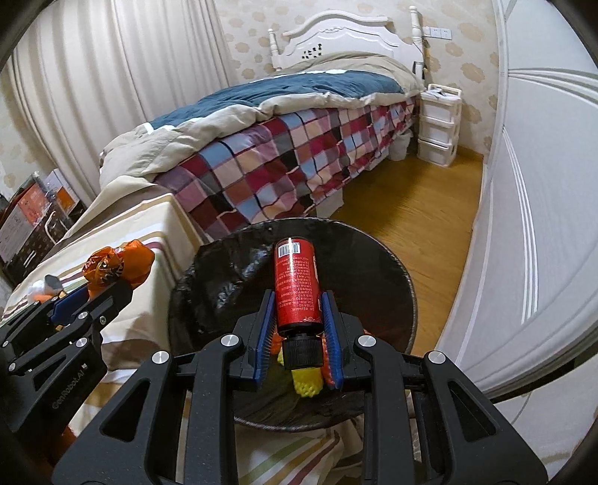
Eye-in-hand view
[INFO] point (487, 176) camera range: 120 centimetres
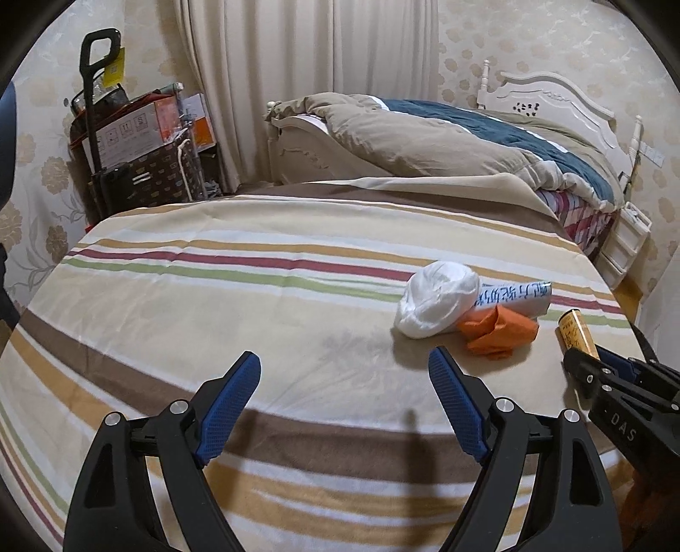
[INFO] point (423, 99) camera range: 181 centimetres
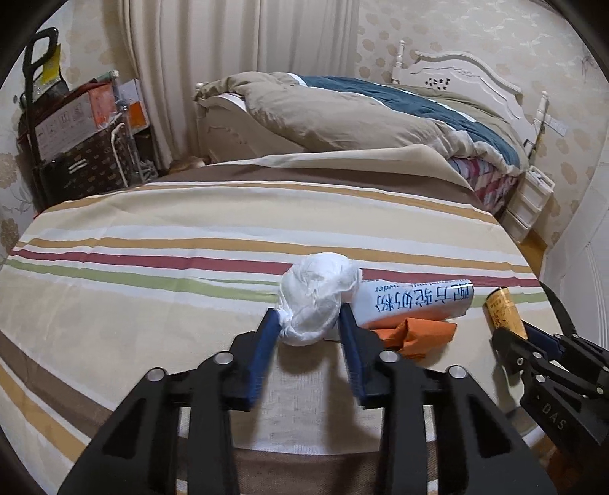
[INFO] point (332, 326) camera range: 11 centimetres
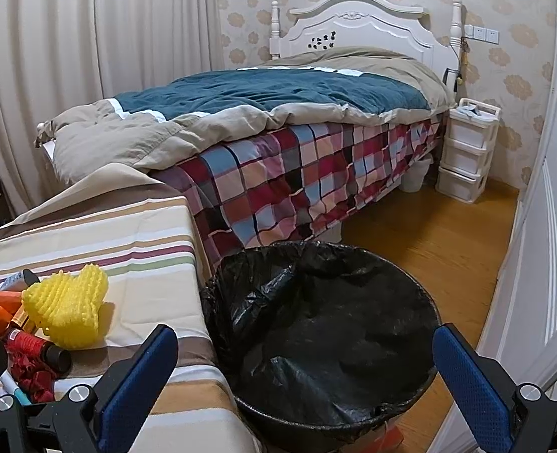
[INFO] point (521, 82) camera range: 128 centimetres
